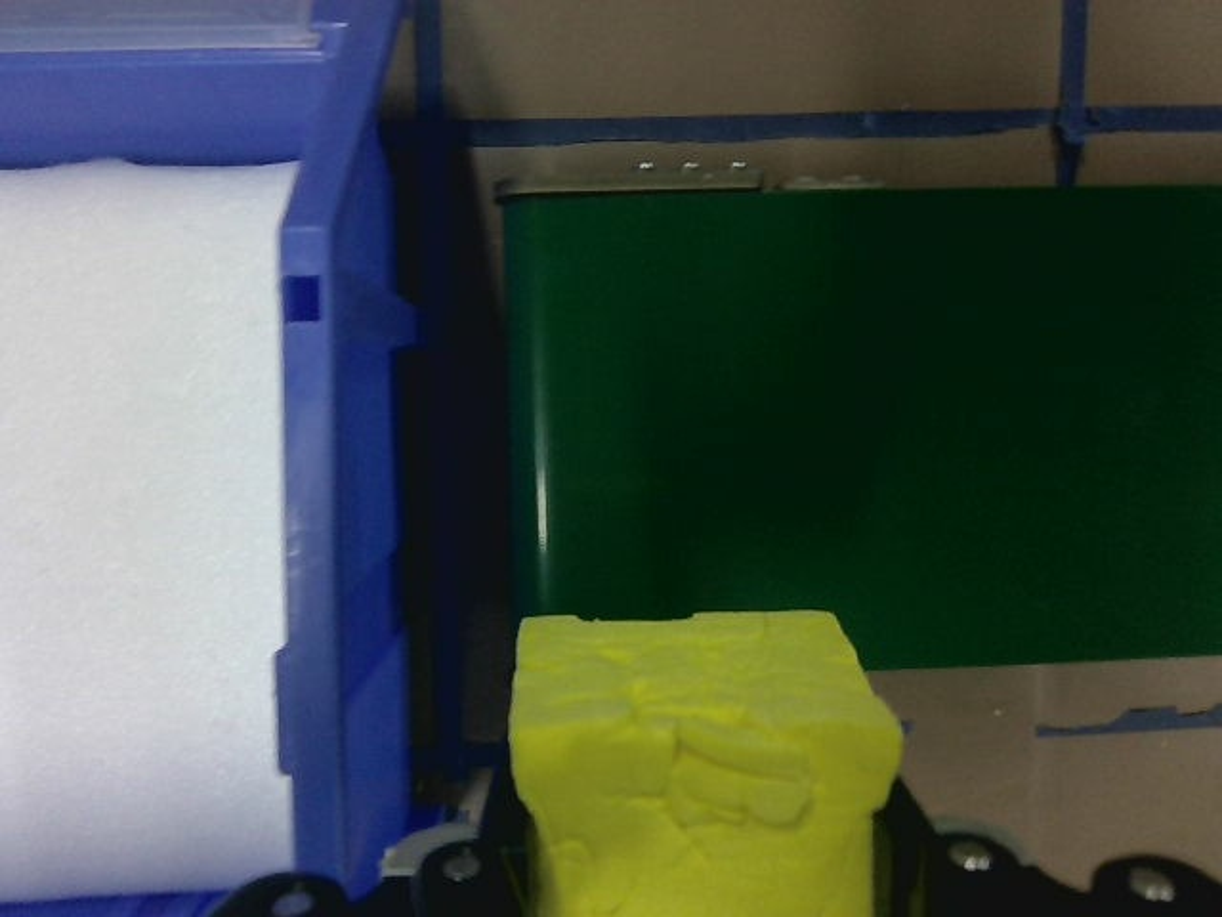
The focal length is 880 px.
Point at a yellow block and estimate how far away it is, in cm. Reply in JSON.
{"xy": [697, 759], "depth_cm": 12.9}
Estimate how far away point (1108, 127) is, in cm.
32.9
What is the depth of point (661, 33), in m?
0.322
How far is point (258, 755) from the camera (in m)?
0.317
